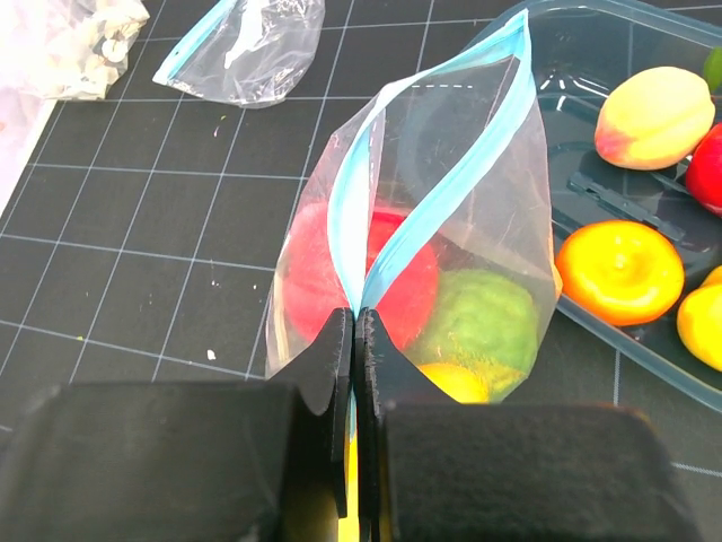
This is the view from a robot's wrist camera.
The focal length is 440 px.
What's the camera's distance to point (2, 225)?
(a) 91.5 cm
(b) 143.2 cm
(c) 58.5 cm
c
which is deeper point (610, 296) or point (560, 66)
(a) point (560, 66)
(b) point (610, 296)
a
Please tell me the depth of point (615, 245) as seen from the camera.
(a) 32.2 cm
(b) 49.9 cm
(c) 77.5 cm
(d) 120.3 cm
a
